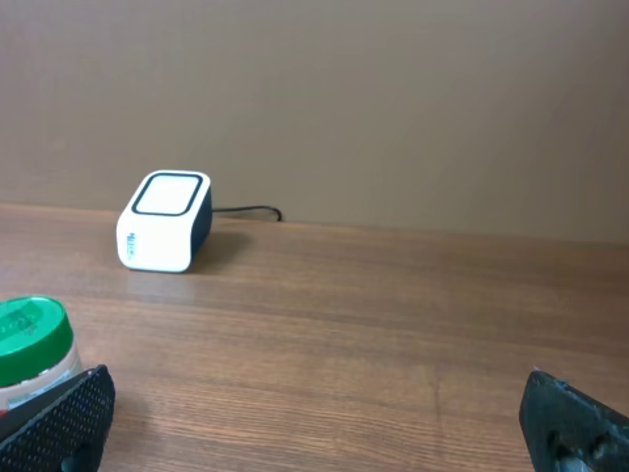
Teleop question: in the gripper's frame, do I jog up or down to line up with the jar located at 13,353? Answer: Down
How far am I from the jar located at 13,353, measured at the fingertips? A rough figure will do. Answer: Around 24 centimetres
